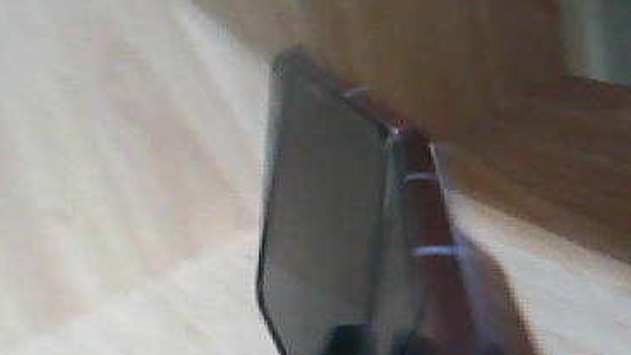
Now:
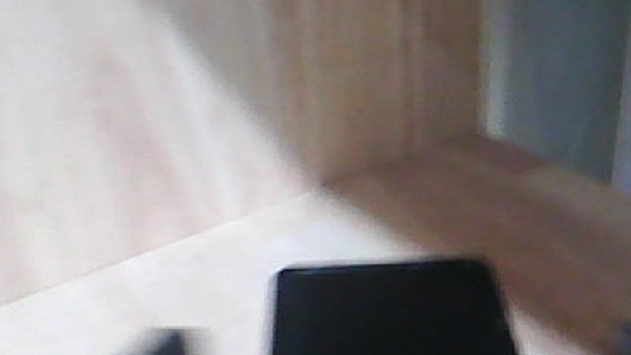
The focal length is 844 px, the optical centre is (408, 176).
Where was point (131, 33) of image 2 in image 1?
[136, 10]
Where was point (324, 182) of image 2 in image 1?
hidden
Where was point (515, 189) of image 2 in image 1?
[616, 129]
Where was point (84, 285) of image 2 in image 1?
[136, 299]
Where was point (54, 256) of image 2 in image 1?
[97, 271]
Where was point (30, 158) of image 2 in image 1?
[47, 165]
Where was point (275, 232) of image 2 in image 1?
hidden
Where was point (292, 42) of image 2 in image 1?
out of view
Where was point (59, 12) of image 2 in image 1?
out of view
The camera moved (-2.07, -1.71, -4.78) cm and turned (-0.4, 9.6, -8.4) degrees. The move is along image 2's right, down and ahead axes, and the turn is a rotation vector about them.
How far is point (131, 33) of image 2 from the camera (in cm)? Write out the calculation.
Same point in image 1: (136, 10)
Lens distortion: small
Without the rotation = (136, 10) rotated by (0.4, -9.6, 8.4) degrees = (0, -59)
Disparity in x = 0 - 131 = -131 px
Pixels from centre = 0 - 408 = -408 px
Depth = (focal length * move right - pixels from centre * move ahead) / disparity = (844 * (-2.07) - (-408) * (-4.78)) / (-131) = (-1747.08 - 1950.24) / (-131) = -3697.32 / (-131) = 28.2 cm
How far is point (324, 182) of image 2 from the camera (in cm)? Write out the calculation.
Same point in image 1: hidden, so can't triangulate
Estimated depth: about 35.9 cm
